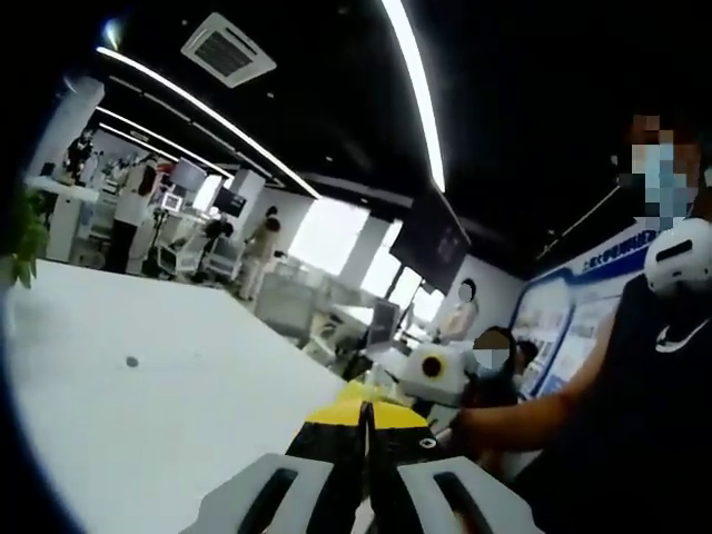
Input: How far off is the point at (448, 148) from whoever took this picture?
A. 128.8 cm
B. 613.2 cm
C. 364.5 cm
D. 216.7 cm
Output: D.
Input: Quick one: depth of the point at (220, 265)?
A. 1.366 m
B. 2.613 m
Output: B.
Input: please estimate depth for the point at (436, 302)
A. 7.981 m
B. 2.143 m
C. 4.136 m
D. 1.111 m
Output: C.
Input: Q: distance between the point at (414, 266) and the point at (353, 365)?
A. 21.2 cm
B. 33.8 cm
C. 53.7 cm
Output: C.
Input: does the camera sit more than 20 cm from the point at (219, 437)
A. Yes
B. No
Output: A.
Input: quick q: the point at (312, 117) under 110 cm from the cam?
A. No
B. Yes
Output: A.
